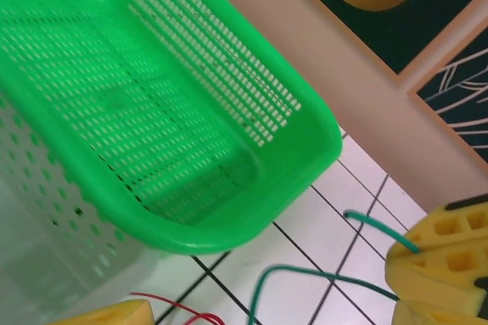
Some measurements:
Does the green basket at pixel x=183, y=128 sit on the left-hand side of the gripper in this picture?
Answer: Yes
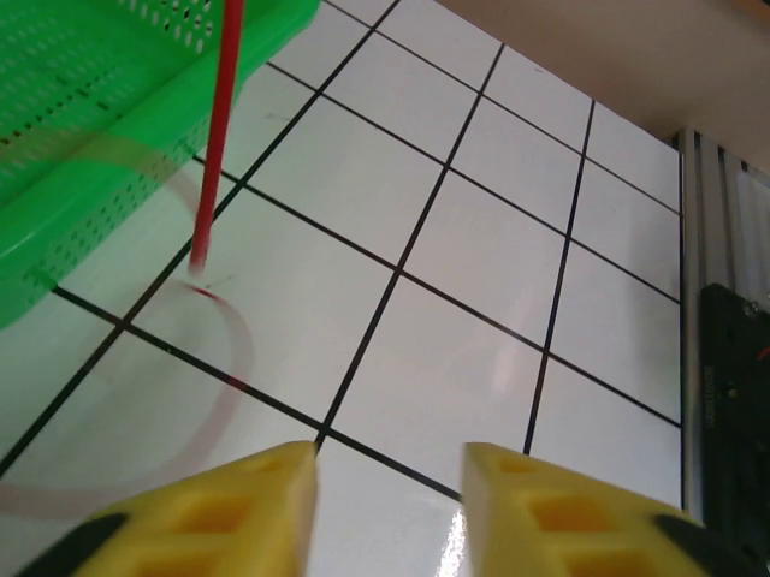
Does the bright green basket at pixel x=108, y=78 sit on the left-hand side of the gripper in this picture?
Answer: Yes
